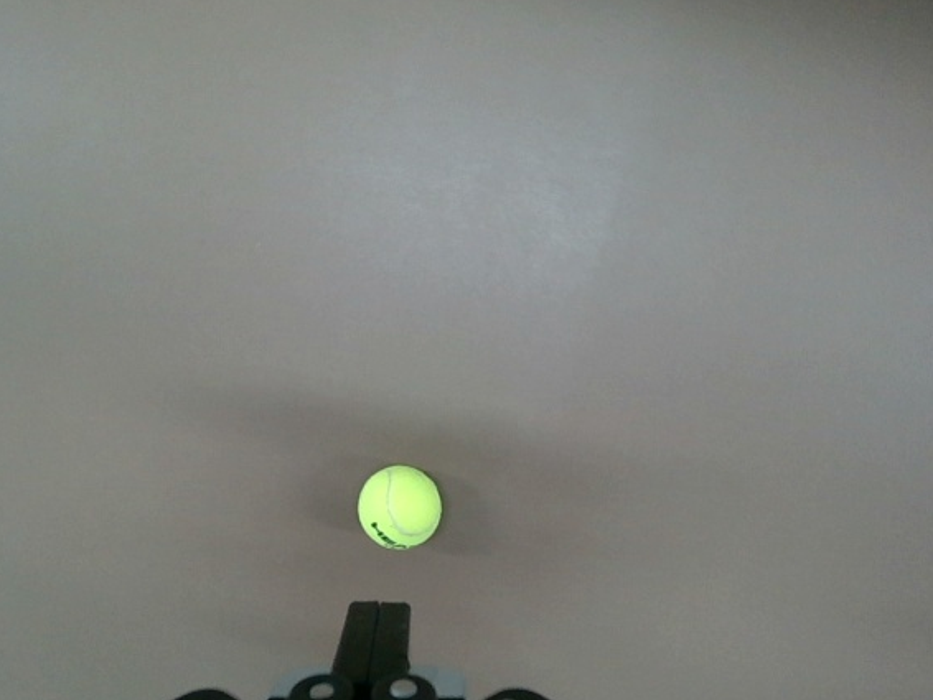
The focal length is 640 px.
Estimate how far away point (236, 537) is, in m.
0.560
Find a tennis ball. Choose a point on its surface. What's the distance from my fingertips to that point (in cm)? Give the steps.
Where the fingertips would meet: at (377, 638), depth ≈ 16.4 cm
Tennis ball: at (398, 508), depth ≈ 47.2 cm
Forward = object depth - fingertip depth = 47.2 - 16.4 = 30.8 cm
Right of the fingertips ≈ -0.4 cm
Down from the fingertips ≈ 1.9 cm
Distance = √(forward² + right² + down²) = √(30.8² + (-0.4)² + 1.9²) = 30.9 cm
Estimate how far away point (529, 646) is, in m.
0.558
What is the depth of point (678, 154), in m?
0.483
